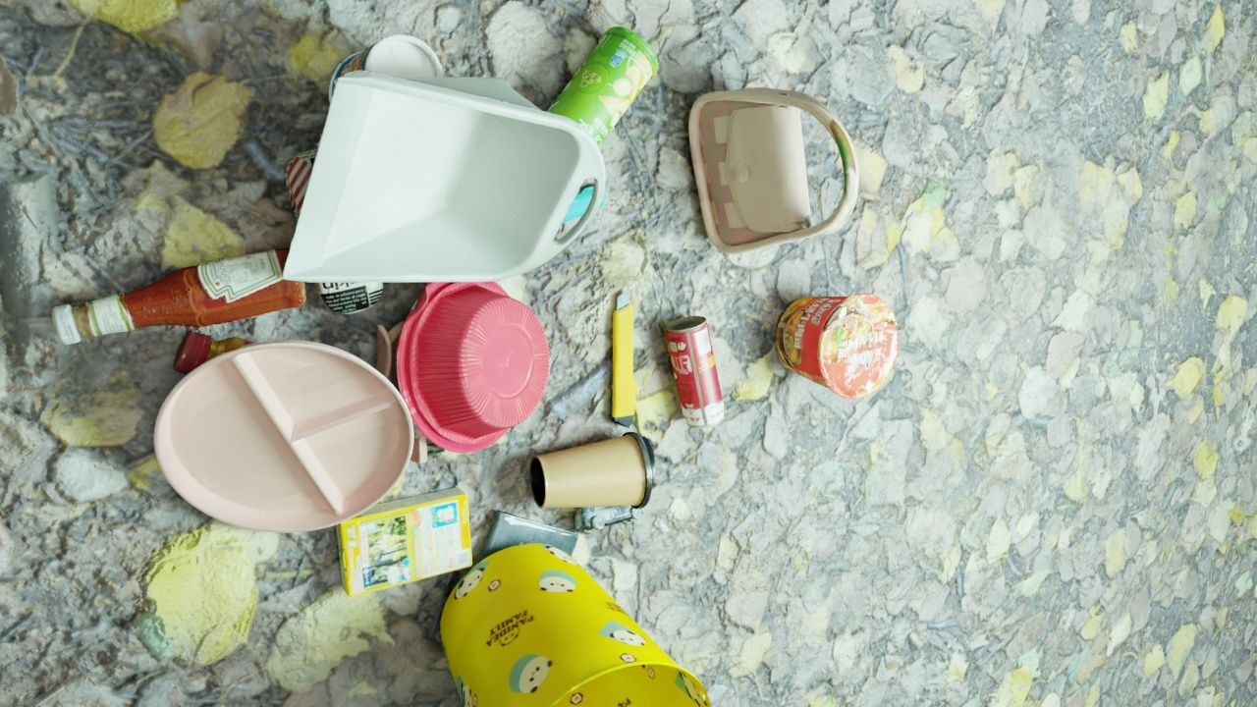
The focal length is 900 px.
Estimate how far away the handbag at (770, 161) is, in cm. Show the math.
Opposite edges: (692, 168), (858, 168)
Actual span across the line of sight ≈ 18.8 cm
Span in the image = 858 - 692 = 166 px
Depth = focal length · actual span / span in the image = 900 · 18.8 / 166 = 101.9 cm
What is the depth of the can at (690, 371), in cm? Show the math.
Opposite edges: (683, 317), (707, 426)
Actual span across the line of sight ≈ 14.0 cm
Span in the image = √((707 - 683)² + (426 - 317)²) = 112 px
Depth = focal length · actual span / span in the image = 900 · 14.0 / 112 = 112.5 cm
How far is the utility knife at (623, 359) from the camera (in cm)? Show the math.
Opposite edges: (624, 290), (623, 426)
Actual span across the line of sight ≈ 16.4 cm
Span in the image = √((624 - 623)² + (426 - 290)²) = 136 px
Depth = focal length · actual span / span in the image = 900 · 16.4 / 136 = 108.5 cm
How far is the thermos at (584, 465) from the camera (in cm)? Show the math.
Opposite edges: (529, 471), (653, 469)
Actual span across the line of sight ≈ 14.5 cm
Span in the image = √((653 - 529)² + (471 - 469)²) = 124 px
Depth = focal length · actual span / span in the image = 900 · 14.5 / 124 = 105.2 cm
